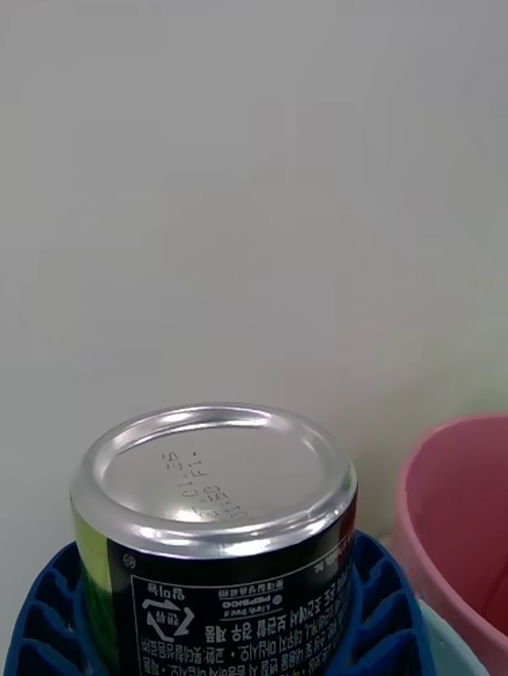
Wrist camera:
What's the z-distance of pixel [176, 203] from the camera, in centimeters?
About 26.7 centimeters.
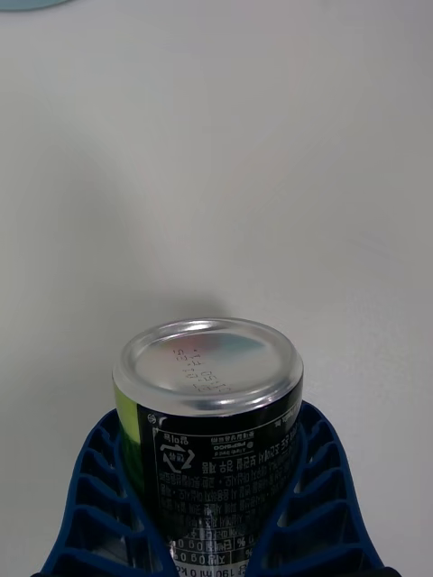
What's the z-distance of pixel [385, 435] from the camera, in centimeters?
About 14.4 centimeters.
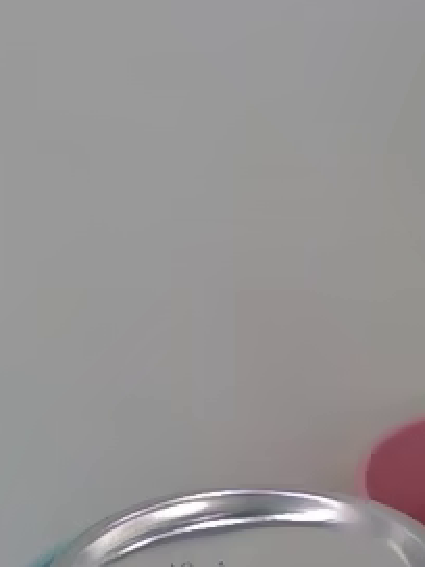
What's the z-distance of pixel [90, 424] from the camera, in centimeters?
About 45.4 centimeters.
